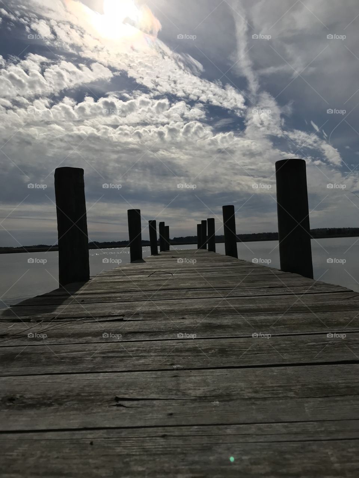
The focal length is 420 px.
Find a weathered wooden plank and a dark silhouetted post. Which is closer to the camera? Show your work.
Weathered wooden plank: pixel (176, 295), depth ≈ 211.8 cm
Dark silhouetted post: pixel (294, 217), depth ≈ 252.5 cm
Compare the depths: 211.8 < 252.5
Closer to the camera: weathered wooden plank
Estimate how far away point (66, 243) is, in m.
2.452
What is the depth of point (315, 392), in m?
1.129
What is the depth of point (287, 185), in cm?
255.0
